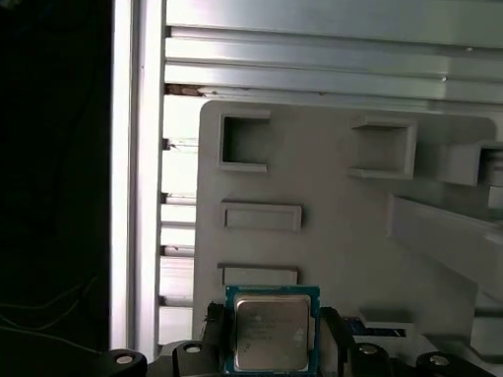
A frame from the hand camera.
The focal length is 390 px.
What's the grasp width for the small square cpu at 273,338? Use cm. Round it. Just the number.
3

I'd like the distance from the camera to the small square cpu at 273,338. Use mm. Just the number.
154

